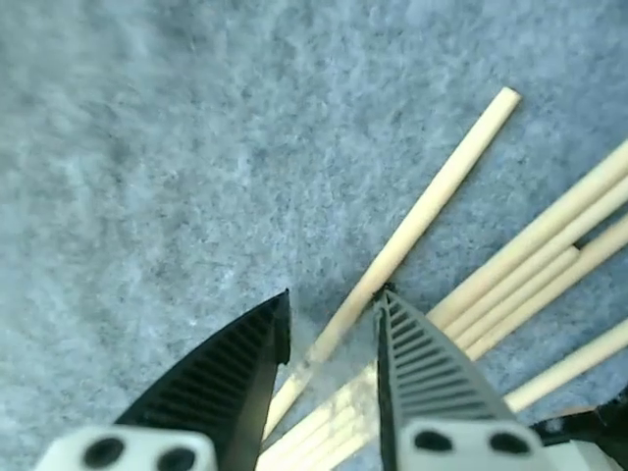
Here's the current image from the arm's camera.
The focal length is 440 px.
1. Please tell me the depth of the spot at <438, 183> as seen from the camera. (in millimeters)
107 millimeters
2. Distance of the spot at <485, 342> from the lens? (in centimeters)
13.0 centimeters
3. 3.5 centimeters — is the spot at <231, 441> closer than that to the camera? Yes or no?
No
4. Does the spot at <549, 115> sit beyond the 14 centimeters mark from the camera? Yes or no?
No
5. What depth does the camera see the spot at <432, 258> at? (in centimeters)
11.8 centimeters
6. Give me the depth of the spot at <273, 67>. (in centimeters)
9.5 centimeters
